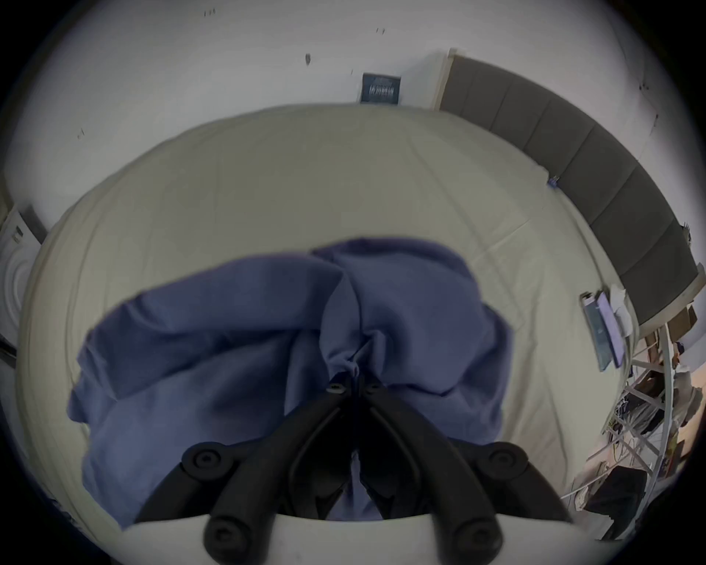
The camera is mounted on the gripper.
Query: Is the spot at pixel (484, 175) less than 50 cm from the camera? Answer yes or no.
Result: yes
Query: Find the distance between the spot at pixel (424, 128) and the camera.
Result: approx. 35.6 cm
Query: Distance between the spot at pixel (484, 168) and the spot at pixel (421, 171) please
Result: approx. 15.9 cm
